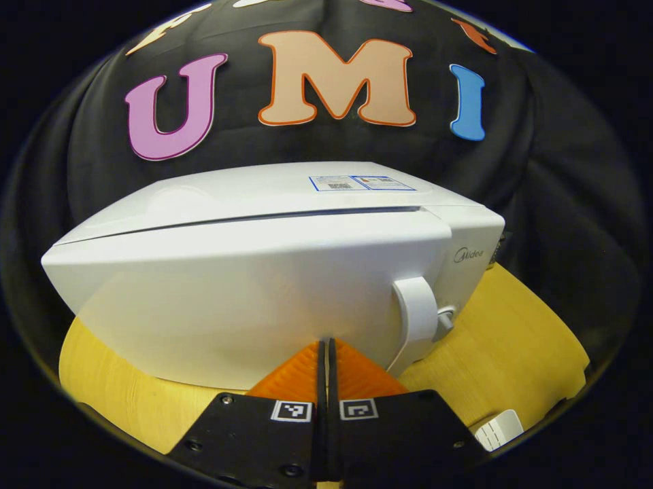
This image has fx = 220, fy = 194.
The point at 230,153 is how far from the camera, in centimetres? 38.3
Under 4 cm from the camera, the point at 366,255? No.
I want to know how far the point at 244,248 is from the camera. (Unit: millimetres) 91
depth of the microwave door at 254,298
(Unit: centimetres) 10.5
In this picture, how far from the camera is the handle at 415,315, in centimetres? 10.4
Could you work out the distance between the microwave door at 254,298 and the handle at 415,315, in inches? 3.4
